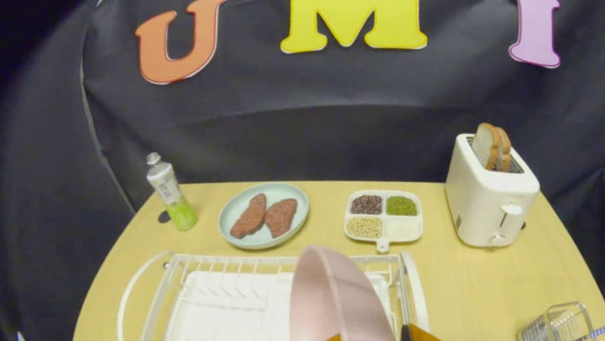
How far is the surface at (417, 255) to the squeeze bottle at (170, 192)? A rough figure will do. They're about 554mm apart.
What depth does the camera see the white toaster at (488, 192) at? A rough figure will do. Close to 372mm.
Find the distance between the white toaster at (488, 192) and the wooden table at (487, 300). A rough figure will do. About 217mm apart.
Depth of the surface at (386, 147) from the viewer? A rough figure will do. I'd say 727mm.
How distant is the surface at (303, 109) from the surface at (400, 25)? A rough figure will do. roughly 351mm
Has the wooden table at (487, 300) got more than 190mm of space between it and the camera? Yes
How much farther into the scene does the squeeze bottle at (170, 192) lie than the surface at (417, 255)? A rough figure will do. Approximately 117mm.
